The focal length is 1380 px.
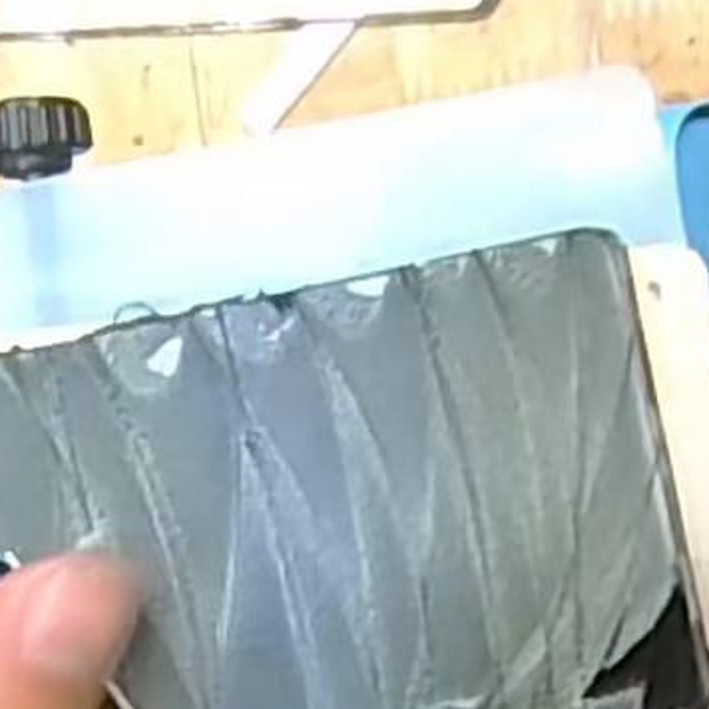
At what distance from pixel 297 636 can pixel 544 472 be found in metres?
0.042

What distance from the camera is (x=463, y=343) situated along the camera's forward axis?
19.3cm

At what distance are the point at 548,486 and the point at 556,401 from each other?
0.012 metres

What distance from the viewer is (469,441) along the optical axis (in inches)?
7.63

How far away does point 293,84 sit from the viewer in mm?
326

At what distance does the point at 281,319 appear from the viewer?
194mm

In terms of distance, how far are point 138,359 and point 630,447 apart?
0.226 ft

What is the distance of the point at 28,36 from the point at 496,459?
0.188 m

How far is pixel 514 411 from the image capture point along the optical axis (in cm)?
19.4

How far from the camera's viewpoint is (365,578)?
19.5cm

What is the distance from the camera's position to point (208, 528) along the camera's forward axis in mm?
196

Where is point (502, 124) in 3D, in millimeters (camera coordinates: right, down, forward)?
(20, -32, 195)

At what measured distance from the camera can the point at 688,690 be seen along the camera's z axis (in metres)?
0.194

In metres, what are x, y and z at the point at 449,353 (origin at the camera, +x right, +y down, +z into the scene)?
(0.013, 0.000, 0.193)

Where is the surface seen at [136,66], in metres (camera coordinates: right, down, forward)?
(-0.052, -0.068, 0.327)

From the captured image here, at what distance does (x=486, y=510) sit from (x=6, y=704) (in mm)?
70

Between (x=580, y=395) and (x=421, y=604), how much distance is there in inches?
1.43

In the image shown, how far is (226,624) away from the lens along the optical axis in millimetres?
196
